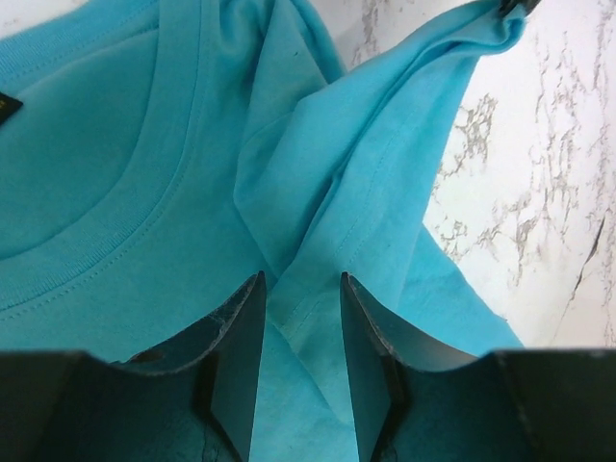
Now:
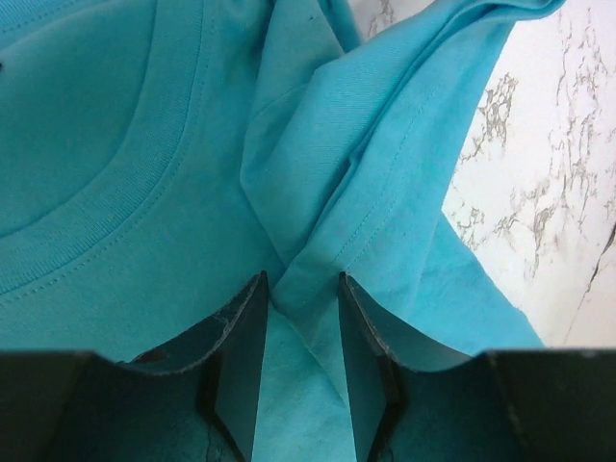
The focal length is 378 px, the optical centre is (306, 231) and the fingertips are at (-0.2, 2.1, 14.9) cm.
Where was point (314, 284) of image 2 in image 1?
[301, 293]
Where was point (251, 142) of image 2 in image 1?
[243, 165]
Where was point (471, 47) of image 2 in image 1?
[439, 78]
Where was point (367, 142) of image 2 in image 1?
[347, 162]
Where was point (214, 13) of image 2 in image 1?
[208, 51]
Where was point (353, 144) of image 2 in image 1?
[336, 164]
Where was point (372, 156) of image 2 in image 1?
[352, 174]
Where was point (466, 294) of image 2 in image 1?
[448, 302]
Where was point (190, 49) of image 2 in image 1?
[187, 83]
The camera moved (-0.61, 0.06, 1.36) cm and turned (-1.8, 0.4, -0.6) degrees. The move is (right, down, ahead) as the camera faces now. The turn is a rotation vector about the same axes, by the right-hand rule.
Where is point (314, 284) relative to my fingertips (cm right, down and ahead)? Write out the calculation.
Same point in image 1: (301, 293)
Lens distortion: small
With the camera's turn undone = (301, 293) rotated by (1.8, -0.4, 0.6) degrees = (298, 281)
Shift in x = 298 − 314 = -16 px
Pixels from centre = 298 − 306 = -8 px
Depth = (focal length × move right − pixels from centre × move ahead) ÷ shift = (378 × (-0.61) − (-8) × 1.36) ÷ (-16) = (-230.58 − (-10.88)) ÷ (-16) = -219.7 ÷ (-16) = 13.7 cm
Right of the camera = (x − centre x) × depth ÷ focal length = (314 − 306) × 13.7 ÷ 378 = 0.3 cm
Down from the camera = (y − centre y) × depth ÷ focal length = (284 − 231) × 13.7 ÷ 378 = 1.9 cm
From the fingertips = (right, down, depth) − fingertips = (0.3, 1.9, 13.7) − (-0.2, 2.1, 14.9) = (0.5, -0.2, -1.2) cm
Between the fingers? yes
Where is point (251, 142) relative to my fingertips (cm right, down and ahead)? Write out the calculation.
Same point in image 1: (243, 165)
Lens distortion: small
With the camera's turn undone = (243, 165) rotated by (1.8, -0.4, 0.6) degrees = (241, 152)
Shift in x = 241 − 251 = -10 px
Pixels from centre = 241 − 306 = -65 px
Depth = (focal length × move right − pixels from centre × move ahead) ÷ shift = (378 × (-0.61) − (-65) × 1.36) ÷ (-10) = (-230.58 − (-88.4)) ÷ (-10) = -142.18 ÷ (-10) = 14.2 cm
Right of the camera = (x − centre x) × depth ÷ focal length = (251 − 306) × 14.2 ÷ 378 = -2.1 cm
Down from the camera = (y − centre y) × depth ÷ focal length = (142 − 231) × 14.2 ÷ 378 = -3.3 cm
From the fingertips = (right, down, depth) − fingertips = (-2.1, -3.3, 14.2) − (-0.2, 2.1, 14.9) = (-1.9, -5.4, -0.7) cm
Between the fingers? no
